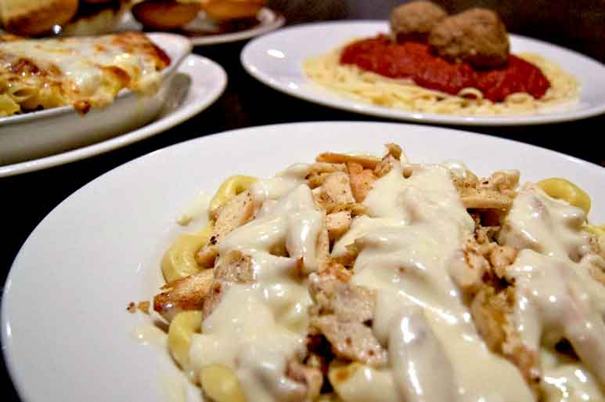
In the real world, how long is the pasta at (x=434, y=99)? about 0.203 m
Quick question, how long is the meatball at (x=472, y=38)? about 0.059 m
If you measured the red marinara sauce at (x=444, y=69) with a tape, what would you get along its longest side? about 0.160 m
Give the depth of the meatball at (x=472, y=38) relative to the camera. about 0.667 m
